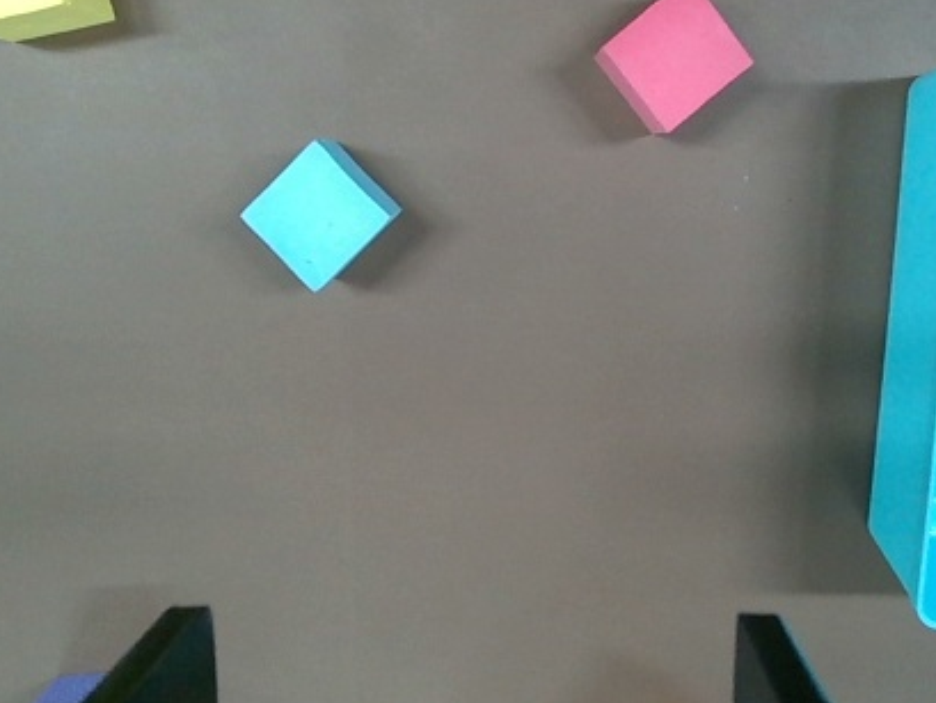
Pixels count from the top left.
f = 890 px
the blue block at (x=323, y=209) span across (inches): 2.7
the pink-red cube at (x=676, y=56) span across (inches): 2.6
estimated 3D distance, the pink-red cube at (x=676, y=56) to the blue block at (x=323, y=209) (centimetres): 21.0
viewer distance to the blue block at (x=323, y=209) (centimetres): 49.3
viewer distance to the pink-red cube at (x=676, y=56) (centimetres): 47.7
